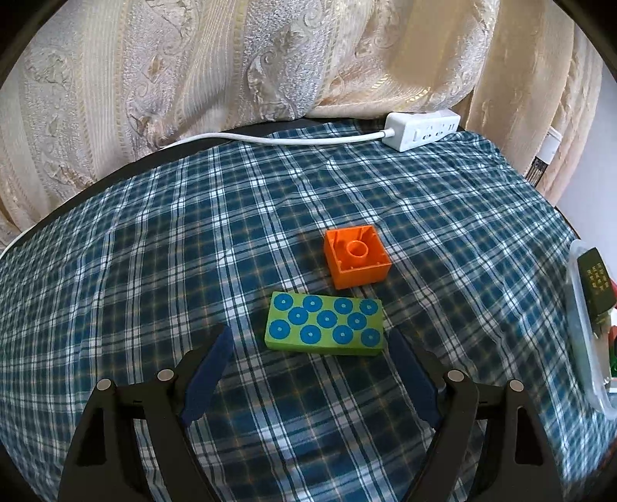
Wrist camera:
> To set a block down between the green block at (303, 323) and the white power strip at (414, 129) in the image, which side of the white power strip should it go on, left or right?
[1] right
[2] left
[2] left
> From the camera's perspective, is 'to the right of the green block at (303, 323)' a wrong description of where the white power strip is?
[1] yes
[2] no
[2] no
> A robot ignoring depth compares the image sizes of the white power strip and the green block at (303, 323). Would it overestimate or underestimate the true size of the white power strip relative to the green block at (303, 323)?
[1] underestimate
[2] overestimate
[1] underestimate
